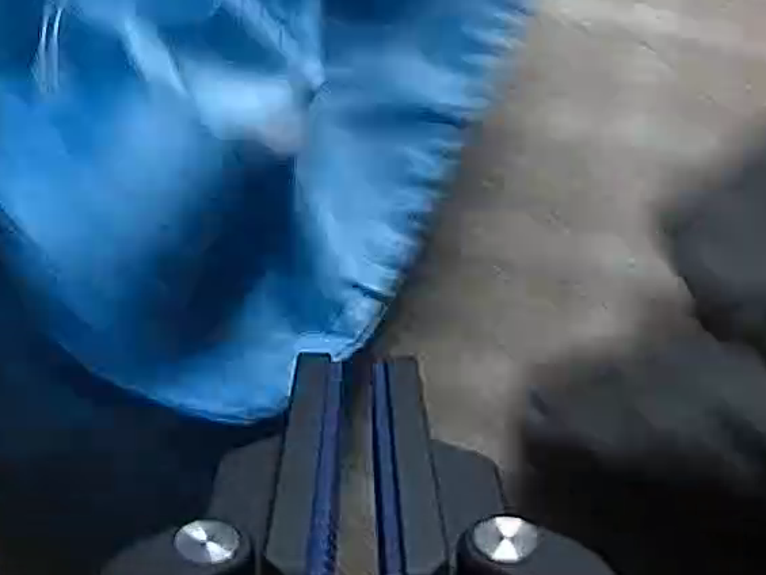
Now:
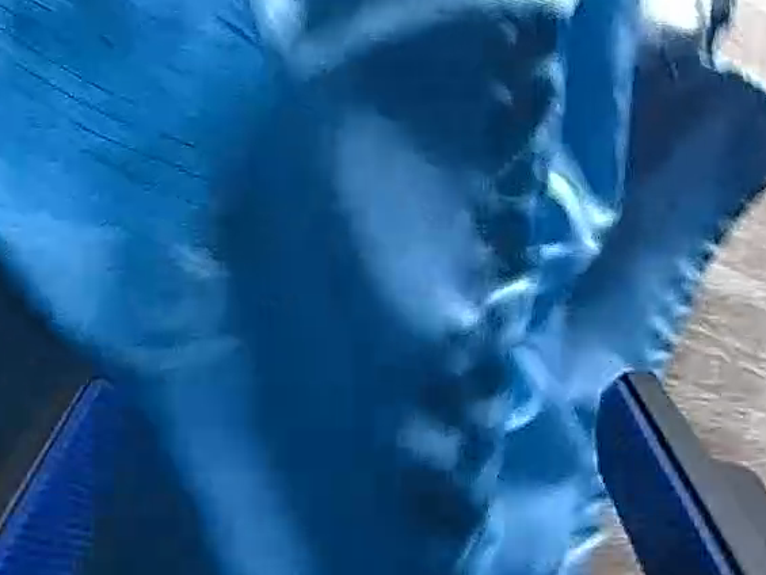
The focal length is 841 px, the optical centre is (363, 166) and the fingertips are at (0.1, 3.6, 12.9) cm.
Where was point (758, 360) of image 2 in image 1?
[625, 72]
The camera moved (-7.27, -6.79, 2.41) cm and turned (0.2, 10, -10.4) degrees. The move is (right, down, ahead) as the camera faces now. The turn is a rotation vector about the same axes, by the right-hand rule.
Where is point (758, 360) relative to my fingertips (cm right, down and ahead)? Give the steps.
In image 1: (625, 72)
Lens distortion: too large to triangulate
Depth by eye ≈ 20.9 cm
Right of the camera ≈ 10.9 cm
Down from the camera ≈ 5.3 cm
Offset = (right, down, depth) - fingertips = (10.9, 5.3, 20.9) - (0.1, 3.6, 12.9) = (10.8, 1.7, 8.0) cm
Would the fingertips close on that exact spot? no
